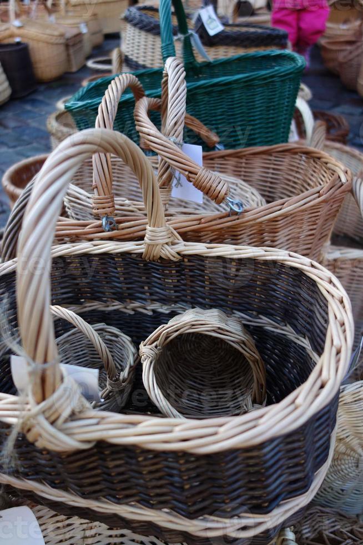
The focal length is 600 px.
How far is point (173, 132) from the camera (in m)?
0.794
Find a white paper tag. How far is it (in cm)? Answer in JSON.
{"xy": [71, 370], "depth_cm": 60.7}
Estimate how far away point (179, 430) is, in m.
0.551
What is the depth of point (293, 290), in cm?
75.9
